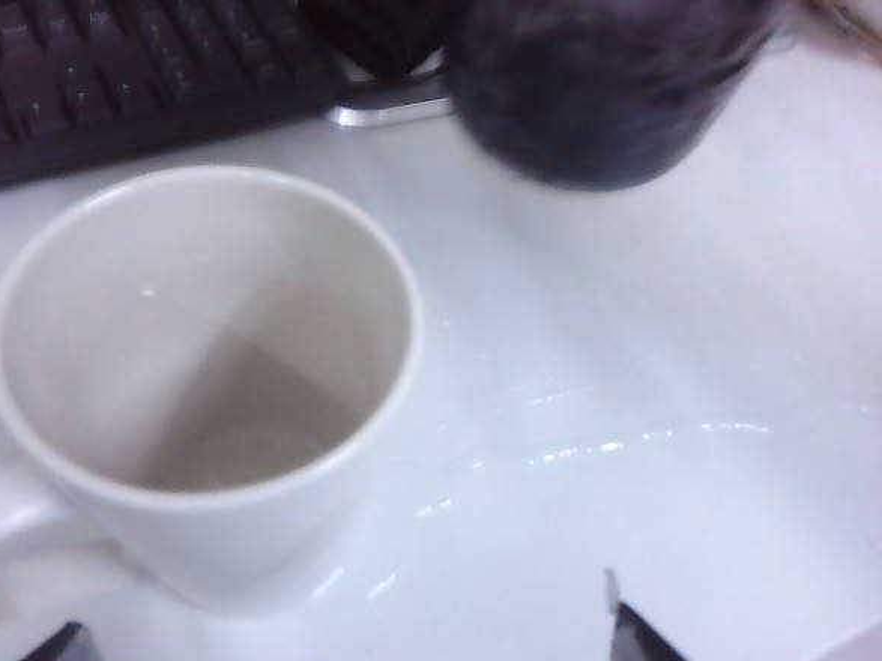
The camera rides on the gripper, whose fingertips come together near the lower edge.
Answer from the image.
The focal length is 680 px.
Input: What's the planar correction from the current tool axis to the keyboard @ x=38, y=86?
Output: 6.3 inches to the left; 1.5 inches up
Input: What is the forward (approach-axis) distance from the jaw tips to the white cup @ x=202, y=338?
Output: 4.3 inches
Input: how much to nudge the hand left or right for the white cup
Output: 2.1 inches to the left
